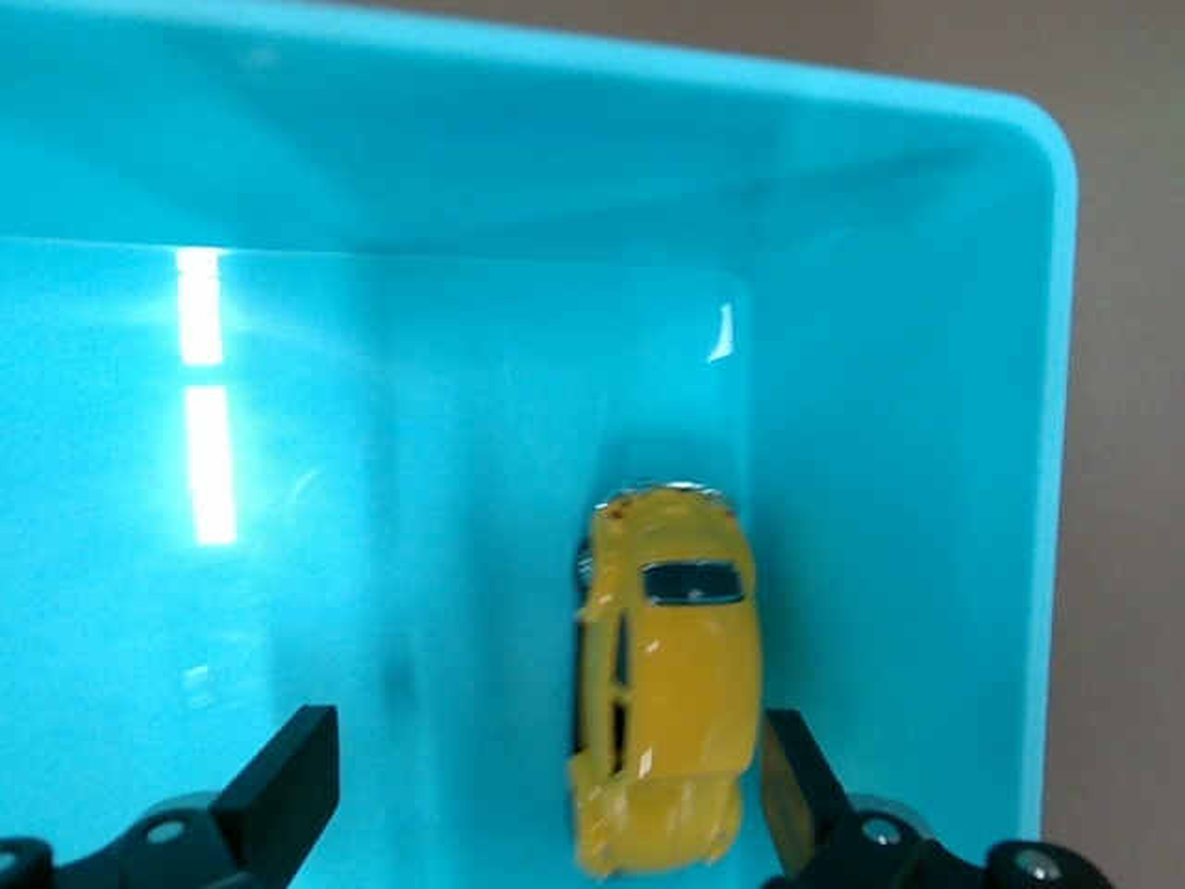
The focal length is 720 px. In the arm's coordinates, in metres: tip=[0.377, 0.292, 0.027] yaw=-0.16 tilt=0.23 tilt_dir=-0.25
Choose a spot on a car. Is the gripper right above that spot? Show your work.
Car: at (671, 713)
Spot straight below the gripper: (531, 660)
Error right in the picture: about 0.029 m
Error up in the picture: about -0.001 m
Picture right, in the arm's axes = (cos(yaw), sin(yaw)) = (cos(-0.16), sin(-0.16)) = (0.987, -0.159)
Picture up, in the arm's axes = (-sin(yaw), cos(yaw)) = (0.159, 0.987)
Move = error right * picture right + error up * picture up = 0.029 * (0.987, -0.159) + (-0.001) * (0.159, 0.987) = (0.028, -0.006) m
Goal = tip + move = (0.377, 0.292) + (0.028, -0.006) = (0.405, 0.286) m
Length of the move = sqrt(0.028^2 + (-0.006)^2) = 0.029 m
Lined up (within 0.02 m)? 0.029 >= 0.02, so no
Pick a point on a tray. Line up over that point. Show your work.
Tray: at (889, 369)
Spot straight below the gripper: (531, 660)
Error right in the picture: about 0.068 m
Error up in the picture: about 0.080 m
Picture right, in the arm's axes = (cos(yaw), sin(yaw)) = (cos(-0.16), sin(-0.16)) = (0.987, -0.159)
Picture up, in the arm's axes = (-sin(yaw), cos(yaw)) = (0.159, 0.987)
Move = error right * picture right + error up * picture up = 0.068 * (0.987, -0.159) + 0.080 * (0.159, 0.987) = (0.080, 0.068) m
Goal = tip + move = (0.377, 0.292) + (0.080, 0.068) = (0.457, 0.360) m
Length of the move = sqrt(0.080^2 + 0.068^2) = 0.105 m
Lined up before moving (within 0.02 m)? 0.105 >= 0.02, so no
